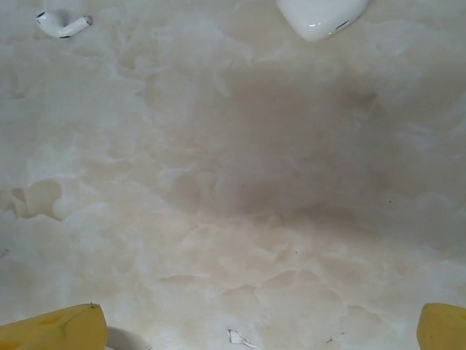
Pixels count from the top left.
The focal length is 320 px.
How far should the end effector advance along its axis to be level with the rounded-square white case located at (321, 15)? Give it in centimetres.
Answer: 13.0 cm
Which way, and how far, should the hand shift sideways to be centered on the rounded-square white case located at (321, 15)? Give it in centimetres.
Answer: right: 3.3 cm
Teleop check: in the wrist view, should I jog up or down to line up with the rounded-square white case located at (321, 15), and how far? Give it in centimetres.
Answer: up: 8.7 cm
